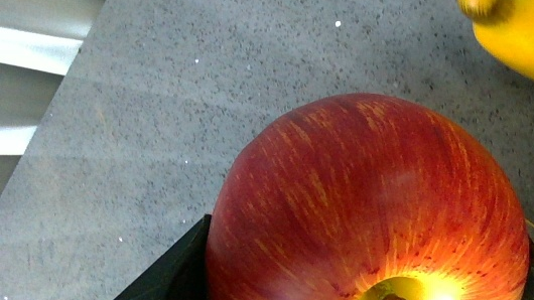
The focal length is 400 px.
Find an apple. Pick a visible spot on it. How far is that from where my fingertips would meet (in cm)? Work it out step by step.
Where the fingertips would meet: at (356, 228), depth ~ 10.2 cm
Apple: at (368, 243), depth ~ 6.8 cm
Forward = object depth - fingertip depth = 6.8 - 10.2 = -3.4 cm
Right of the fingertips ~ -0.1 cm
Down from the fingertips ~ -0.5 cm
Total distance = sqrt(forward**2 + right**2 + down**2) = sqrt((-3.4)**2 + (-0.1)**2 + (-0.5)**2) = 3.4 cm
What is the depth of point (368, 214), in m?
0.068
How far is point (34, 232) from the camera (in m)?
0.428
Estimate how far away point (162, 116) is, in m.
0.343
